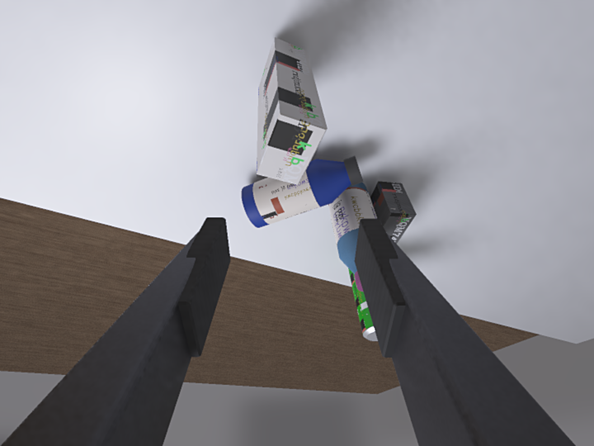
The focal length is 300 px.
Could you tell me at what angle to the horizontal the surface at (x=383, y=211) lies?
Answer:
around 90 degrees
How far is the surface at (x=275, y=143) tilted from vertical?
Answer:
around 89 degrees
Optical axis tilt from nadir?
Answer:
around 48 degrees
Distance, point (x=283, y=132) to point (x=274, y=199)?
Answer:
around 0.153 m
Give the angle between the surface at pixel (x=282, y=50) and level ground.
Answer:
around 90 degrees
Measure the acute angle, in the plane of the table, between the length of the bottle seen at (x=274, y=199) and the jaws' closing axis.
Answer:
around 23 degrees
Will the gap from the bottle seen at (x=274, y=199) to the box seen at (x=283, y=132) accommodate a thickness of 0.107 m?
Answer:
no
